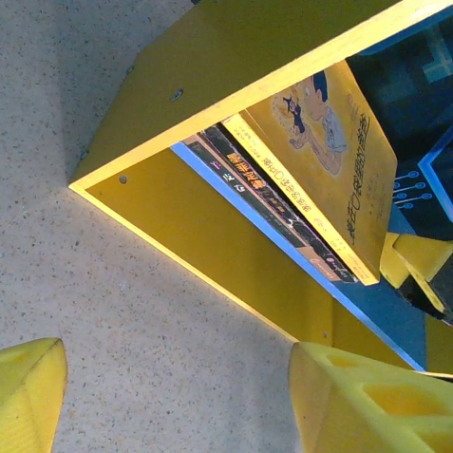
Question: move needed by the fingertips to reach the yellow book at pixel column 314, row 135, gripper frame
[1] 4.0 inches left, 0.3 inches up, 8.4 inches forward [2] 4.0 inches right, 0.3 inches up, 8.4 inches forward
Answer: [2]

